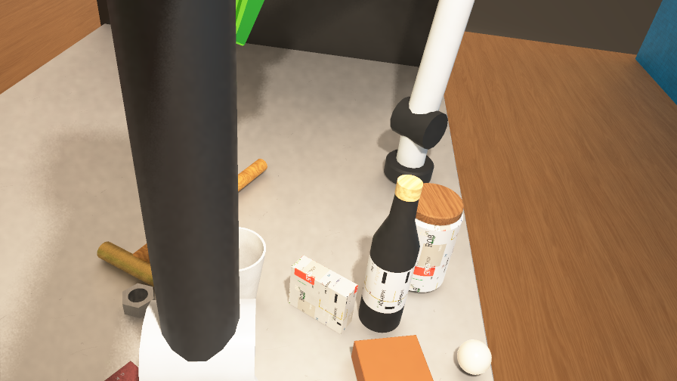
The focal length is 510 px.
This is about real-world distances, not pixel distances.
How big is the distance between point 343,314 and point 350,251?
0.170 m

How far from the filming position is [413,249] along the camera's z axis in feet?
2.031

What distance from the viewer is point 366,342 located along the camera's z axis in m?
0.639

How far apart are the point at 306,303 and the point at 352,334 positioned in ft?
0.245

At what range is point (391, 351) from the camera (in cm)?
63.2

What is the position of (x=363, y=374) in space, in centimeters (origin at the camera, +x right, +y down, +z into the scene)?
(2.9, 21.7, 60.3)

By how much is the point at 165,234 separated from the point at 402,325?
1.434 ft

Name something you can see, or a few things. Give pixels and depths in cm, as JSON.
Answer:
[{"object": "ball", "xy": [474, 357], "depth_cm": 63.4}, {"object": "bottle", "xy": [392, 260], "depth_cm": 61.7}, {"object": "box", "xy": [322, 293], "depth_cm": 66.7}, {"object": "nut", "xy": [135, 295], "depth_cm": 69.2}]

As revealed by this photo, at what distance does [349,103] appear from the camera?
1246mm

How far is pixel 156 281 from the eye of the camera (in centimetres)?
40.4

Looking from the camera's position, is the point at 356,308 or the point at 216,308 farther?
the point at 356,308

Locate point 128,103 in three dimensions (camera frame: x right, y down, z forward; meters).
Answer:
(-0.126, -0.052, 0.307)

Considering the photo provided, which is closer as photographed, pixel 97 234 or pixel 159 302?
pixel 159 302

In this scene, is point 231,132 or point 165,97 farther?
point 231,132

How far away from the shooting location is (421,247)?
2.319 ft

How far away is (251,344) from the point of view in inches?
18.14

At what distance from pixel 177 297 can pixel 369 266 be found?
302mm

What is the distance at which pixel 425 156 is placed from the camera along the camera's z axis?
973 millimetres
